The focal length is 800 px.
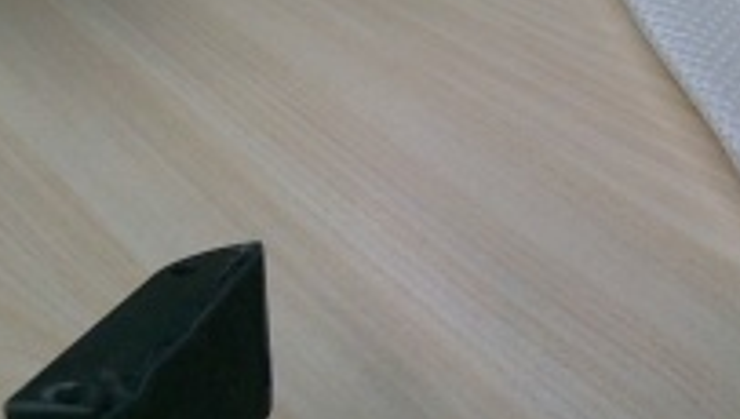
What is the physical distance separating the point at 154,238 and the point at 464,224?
0.214 feet

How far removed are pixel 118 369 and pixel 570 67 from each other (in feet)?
0.489

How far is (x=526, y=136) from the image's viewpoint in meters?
0.179

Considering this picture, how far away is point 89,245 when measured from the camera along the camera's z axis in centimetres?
17.6

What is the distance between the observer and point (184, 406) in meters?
0.075

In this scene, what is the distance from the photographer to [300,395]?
0.147 metres

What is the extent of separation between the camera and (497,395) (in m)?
0.141

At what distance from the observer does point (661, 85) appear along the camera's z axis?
0.184 metres

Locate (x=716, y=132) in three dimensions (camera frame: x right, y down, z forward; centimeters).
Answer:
(7.8, -1.7, 16.9)

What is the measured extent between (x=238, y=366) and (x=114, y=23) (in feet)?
0.531

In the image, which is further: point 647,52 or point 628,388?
point 647,52

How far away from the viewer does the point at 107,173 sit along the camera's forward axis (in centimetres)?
18.9

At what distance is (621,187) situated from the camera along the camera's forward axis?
166mm

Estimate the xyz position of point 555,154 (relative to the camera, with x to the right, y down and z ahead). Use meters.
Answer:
(0.042, -0.012, 0.175)

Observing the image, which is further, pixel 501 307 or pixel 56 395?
pixel 501 307

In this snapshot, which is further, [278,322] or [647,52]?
[647,52]

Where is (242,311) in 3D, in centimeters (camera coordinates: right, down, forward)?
(-1.3, 1.1, 8.8)

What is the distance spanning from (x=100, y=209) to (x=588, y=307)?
0.107 metres

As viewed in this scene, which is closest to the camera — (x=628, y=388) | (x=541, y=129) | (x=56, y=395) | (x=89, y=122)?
(x=56, y=395)

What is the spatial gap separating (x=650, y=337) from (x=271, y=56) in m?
0.118

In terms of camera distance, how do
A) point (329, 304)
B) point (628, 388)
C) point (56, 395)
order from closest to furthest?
point (56, 395), point (628, 388), point (329, 304)

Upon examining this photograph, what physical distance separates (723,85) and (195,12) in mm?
138

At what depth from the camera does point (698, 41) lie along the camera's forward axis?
18.3 centimetres
